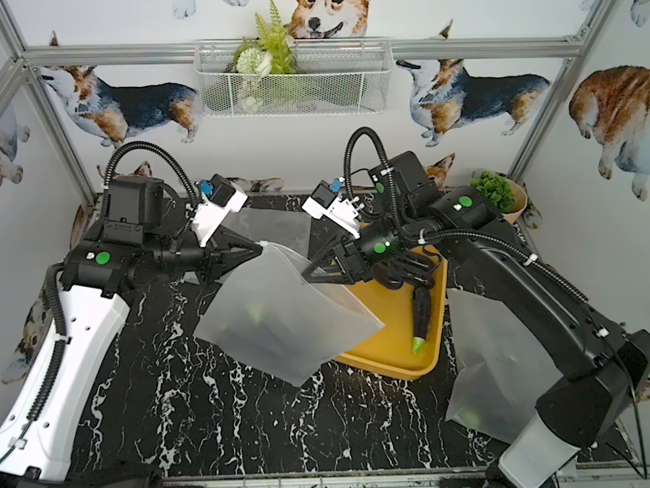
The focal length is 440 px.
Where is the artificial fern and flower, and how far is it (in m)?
(272, 51), 0.833 m
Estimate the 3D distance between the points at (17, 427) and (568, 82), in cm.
119.5
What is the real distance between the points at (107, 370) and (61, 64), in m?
0.672
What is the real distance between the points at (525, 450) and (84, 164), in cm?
116.2
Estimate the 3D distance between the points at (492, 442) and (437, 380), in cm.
13.9
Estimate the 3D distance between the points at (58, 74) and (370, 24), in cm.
69.6
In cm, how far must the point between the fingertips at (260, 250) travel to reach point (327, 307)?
13.0
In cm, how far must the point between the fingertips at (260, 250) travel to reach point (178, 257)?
13.5
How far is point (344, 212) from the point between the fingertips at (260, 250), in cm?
13.8
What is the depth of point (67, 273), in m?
0.483
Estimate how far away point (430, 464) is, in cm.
80.0
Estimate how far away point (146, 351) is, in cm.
94.7
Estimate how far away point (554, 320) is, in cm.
46.3
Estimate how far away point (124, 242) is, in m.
0.539
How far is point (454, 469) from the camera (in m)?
0.805
